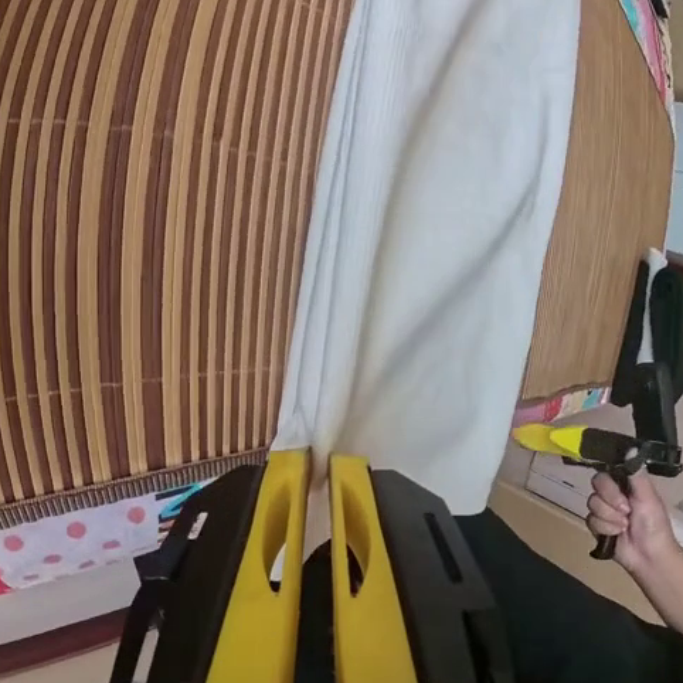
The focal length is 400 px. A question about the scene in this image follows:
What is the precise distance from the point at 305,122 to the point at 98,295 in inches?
5.90

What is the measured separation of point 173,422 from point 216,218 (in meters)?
0.11

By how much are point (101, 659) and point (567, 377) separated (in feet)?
3.70

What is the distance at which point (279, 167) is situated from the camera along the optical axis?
0.22 meters

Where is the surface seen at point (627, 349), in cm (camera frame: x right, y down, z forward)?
(73.9, -2.8, 90.8)

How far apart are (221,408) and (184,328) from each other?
52 mm

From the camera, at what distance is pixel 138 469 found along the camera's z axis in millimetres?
192

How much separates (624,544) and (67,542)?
512mm

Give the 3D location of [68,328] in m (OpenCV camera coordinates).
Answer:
(-0.125, -0.014, 0.162)

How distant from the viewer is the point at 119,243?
0.17 m

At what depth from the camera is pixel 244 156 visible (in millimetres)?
206

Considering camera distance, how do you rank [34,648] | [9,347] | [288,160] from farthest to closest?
[34,648]
[288,160]
[9,347]

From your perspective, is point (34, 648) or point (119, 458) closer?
point (119, 458)

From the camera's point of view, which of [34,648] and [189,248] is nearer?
[189,248]

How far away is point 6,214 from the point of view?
137 millimetres

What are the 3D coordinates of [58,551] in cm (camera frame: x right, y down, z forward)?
(-16.1, 10.7, 16.7)

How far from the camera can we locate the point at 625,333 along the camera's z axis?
2.967ft

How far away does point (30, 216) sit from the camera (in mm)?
144

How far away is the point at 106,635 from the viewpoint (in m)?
0.63

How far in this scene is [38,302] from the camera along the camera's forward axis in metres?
0.15

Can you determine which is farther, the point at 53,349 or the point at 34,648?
the point at 34,648

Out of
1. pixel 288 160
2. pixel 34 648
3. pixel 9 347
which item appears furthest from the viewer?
pixel 34 648

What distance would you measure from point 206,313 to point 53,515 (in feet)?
0.44
